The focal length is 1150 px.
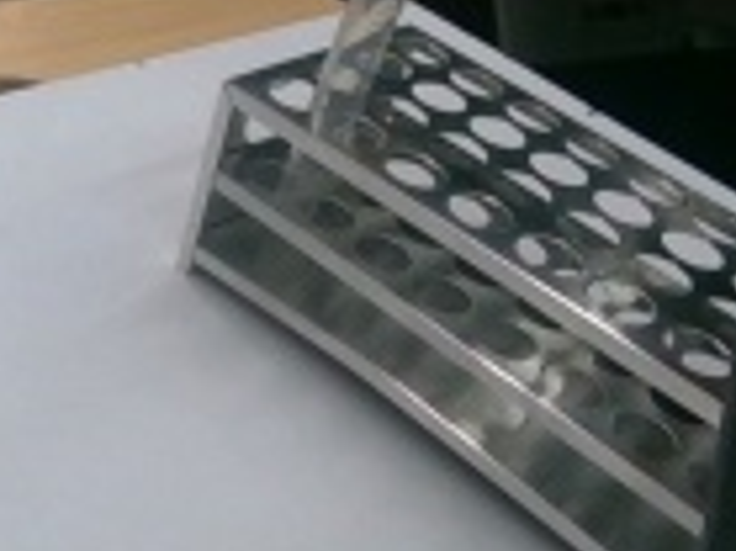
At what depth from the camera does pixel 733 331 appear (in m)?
0.329

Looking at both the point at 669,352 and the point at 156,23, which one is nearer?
the point at 669,352

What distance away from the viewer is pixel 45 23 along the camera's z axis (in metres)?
0.560

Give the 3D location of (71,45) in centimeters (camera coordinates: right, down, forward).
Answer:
(-14.3, -11.1, 54.9)

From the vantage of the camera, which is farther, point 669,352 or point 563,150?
point 563,150

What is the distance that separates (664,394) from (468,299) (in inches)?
2.37

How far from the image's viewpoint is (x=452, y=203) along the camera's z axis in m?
0.341

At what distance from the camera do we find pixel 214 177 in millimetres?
374

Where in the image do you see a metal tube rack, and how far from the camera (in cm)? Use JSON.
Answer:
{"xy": [632, 309], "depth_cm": 32.3}

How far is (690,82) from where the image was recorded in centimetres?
120.0

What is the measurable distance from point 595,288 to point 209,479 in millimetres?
118

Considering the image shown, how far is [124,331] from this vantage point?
36.2 centimetres

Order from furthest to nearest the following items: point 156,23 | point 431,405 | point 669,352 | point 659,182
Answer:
point 156,23, point 659,182, point 431,405, point 669,352

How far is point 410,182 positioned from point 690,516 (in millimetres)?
118

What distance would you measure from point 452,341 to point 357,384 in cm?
4.9

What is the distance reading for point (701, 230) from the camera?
37.0 cm

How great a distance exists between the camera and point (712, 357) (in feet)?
1.036

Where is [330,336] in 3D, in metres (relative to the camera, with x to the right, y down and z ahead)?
(-0.013, 0.019, 0.364)
